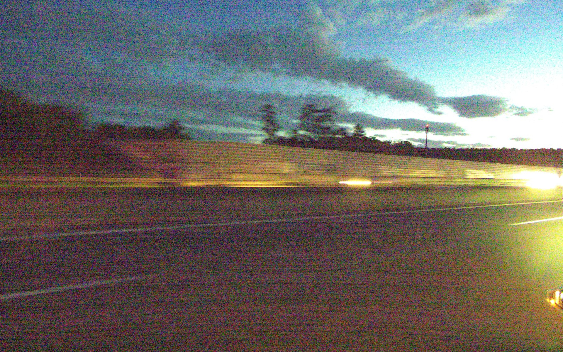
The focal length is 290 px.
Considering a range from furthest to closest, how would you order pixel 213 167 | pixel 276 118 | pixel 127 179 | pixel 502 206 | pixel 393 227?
pixel 276 118 > pixel 213 167 > pixel 127 179 > pixel 502 206 > pixel 393 227

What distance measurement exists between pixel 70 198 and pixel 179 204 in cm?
276

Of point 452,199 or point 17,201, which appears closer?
point 17,201

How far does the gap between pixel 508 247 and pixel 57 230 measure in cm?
1045

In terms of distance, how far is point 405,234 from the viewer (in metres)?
7.60

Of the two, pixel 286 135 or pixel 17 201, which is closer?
pixel 17 201

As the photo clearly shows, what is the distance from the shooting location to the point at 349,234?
7.29 m

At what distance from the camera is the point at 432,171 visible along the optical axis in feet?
158

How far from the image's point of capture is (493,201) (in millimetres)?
18778

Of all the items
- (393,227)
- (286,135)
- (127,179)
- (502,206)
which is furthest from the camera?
(286,135)

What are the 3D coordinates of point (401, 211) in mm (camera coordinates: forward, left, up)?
(12511, -5108, -1378)

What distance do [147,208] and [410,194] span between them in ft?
40.0

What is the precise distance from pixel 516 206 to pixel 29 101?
38595 millimetres

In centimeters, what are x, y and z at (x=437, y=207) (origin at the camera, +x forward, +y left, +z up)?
(1463, -777, -142)

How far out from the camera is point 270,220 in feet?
30.1

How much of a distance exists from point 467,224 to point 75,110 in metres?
40.6

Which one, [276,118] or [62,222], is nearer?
[62,222]

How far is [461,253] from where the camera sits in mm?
5821

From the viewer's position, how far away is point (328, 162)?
3654 cm

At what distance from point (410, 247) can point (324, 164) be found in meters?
30.3

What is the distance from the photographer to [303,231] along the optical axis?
7.70 metres

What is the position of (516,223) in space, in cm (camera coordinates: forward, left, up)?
(991, -800, -150)

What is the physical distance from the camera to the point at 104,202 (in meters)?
8.03
